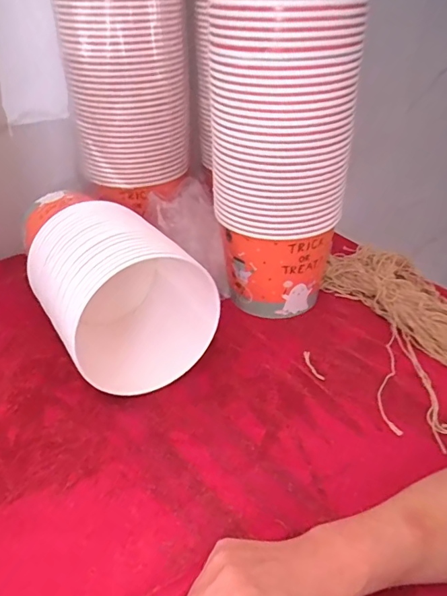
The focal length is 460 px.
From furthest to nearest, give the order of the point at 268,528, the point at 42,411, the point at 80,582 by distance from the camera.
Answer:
the point at 42,411
the point at 268,528
the point at 80,582

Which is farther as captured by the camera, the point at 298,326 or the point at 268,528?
the point at 298,326

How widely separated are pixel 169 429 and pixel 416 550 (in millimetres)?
244

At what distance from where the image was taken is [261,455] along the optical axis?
450mm

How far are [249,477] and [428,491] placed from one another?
0.15 meters

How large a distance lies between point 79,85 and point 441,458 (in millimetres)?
623

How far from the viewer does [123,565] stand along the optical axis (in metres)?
0.36

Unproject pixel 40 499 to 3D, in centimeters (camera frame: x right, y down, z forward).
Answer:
(-16.3, 17.9, 41.0)

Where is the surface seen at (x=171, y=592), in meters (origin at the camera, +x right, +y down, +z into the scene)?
(-0.039, 0.220, 0.345)

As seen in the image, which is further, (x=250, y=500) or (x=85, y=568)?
(x=250, y=500)

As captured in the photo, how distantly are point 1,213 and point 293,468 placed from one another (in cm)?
66.1

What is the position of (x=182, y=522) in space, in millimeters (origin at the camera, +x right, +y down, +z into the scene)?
(-35, 191, 394)

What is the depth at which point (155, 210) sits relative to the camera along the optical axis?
0.62m

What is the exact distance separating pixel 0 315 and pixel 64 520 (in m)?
0.35

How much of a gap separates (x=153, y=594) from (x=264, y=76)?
0.46 m

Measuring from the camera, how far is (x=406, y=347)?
22.35 inches

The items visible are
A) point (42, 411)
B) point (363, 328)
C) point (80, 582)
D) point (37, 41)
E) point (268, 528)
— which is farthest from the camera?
point (37, 41)

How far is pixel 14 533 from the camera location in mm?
383

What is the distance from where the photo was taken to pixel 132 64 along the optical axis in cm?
58.9

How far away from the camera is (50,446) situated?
456mm

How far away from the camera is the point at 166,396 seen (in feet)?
1.66

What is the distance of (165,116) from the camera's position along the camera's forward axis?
634 mm

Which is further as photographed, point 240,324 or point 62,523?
point 240,324
